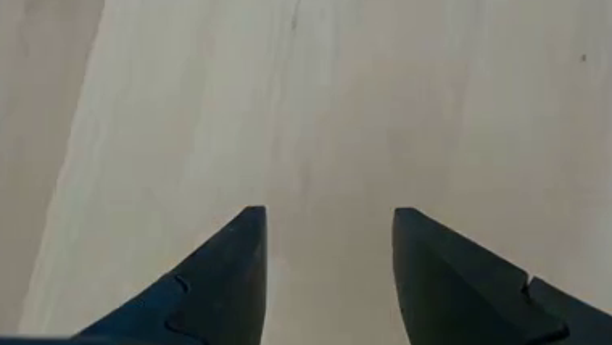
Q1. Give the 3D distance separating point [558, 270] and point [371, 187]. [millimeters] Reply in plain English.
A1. Best guess: 67 mm.

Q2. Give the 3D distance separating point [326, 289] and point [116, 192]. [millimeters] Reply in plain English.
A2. Best guess: 84 mm.

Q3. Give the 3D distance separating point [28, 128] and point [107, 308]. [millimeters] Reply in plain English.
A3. Best guess: 75 mm.

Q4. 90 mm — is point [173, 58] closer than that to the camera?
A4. no

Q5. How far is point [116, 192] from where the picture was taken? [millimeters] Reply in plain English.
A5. It's roughly 190 mm from the lens.

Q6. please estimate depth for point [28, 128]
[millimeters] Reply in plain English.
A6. It's about 192 mm away.

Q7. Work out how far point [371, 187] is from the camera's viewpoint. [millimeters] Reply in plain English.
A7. About 187 mm from the camera.

